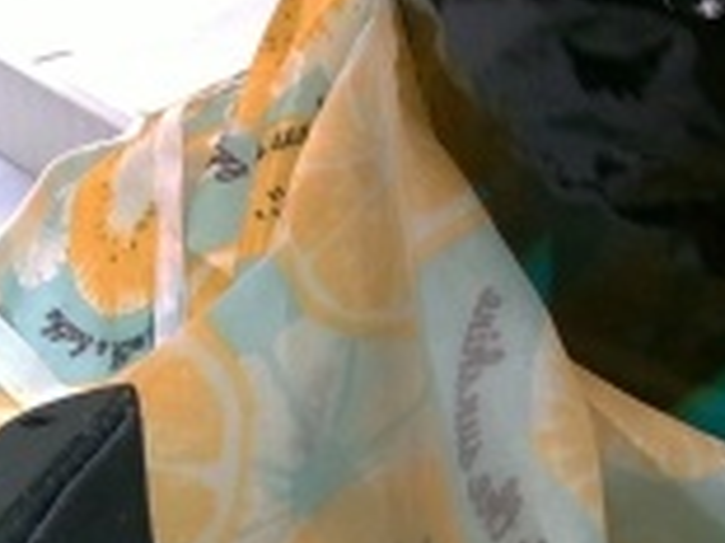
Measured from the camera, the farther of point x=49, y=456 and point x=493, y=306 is point x=493, y=306.
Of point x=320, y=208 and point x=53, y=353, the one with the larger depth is point x=53, y=353.
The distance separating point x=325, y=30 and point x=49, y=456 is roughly 0.10 m.
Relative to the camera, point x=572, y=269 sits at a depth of 0.13 m.
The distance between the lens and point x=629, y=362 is 0.13 m.
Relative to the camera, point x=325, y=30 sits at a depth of 0.17 m.
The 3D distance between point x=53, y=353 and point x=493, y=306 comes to 0.09 m.
